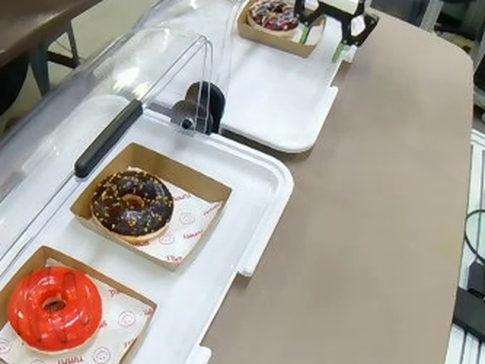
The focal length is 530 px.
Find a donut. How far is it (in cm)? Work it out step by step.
Position in the image: (56, 306)
Opposite edges: (8, 309), (101, 309)
Apparent size = 101 − 8 = 93 px
Actual size ≈ 9.3 cm
Depth = focal length × actual size ÷ apparent size = 530 × 9.3 ÷ 93 = 53.0 cm
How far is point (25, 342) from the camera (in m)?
0.495
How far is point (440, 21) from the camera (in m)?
2.440
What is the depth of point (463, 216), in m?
0.690
